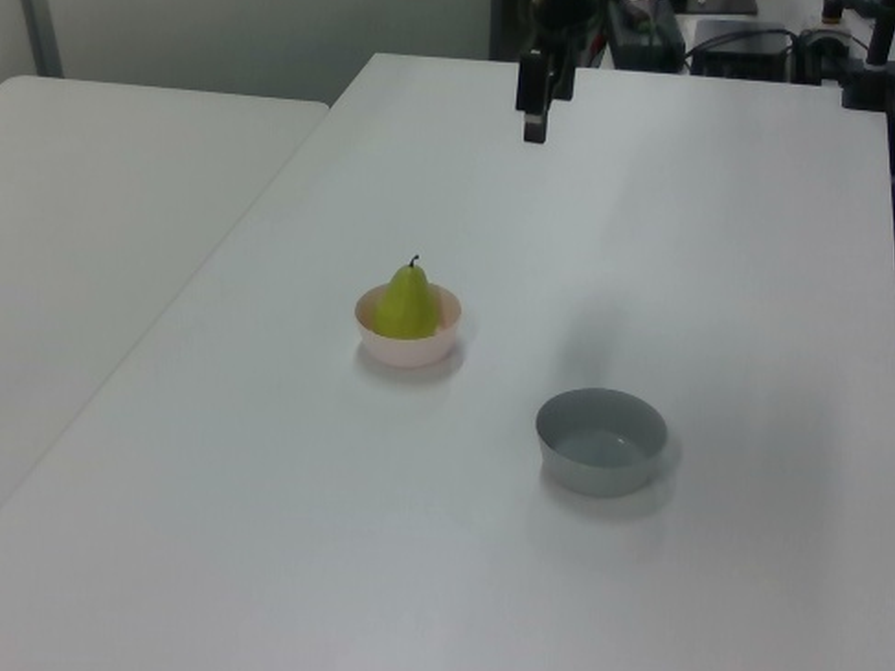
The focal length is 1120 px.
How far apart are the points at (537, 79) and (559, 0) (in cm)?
7.3
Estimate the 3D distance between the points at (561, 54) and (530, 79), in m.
0.05
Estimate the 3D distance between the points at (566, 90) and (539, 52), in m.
0.13
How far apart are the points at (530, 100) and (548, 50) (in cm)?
4.9
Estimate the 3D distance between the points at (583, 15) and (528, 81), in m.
0.08
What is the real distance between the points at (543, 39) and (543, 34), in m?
0.005
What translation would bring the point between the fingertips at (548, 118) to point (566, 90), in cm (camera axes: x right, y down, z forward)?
2.3, -3.3, 1.9
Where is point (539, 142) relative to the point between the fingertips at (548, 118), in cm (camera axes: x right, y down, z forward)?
-1.7, 3.1, -3.5
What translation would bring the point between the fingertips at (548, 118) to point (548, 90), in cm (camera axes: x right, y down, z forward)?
-1.5, -1.1, -7.2
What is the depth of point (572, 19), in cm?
104.5
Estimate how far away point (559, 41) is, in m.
1.07
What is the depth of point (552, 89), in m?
1.08
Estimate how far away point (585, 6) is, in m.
1.04
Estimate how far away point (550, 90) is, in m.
1.08
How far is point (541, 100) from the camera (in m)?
1.06
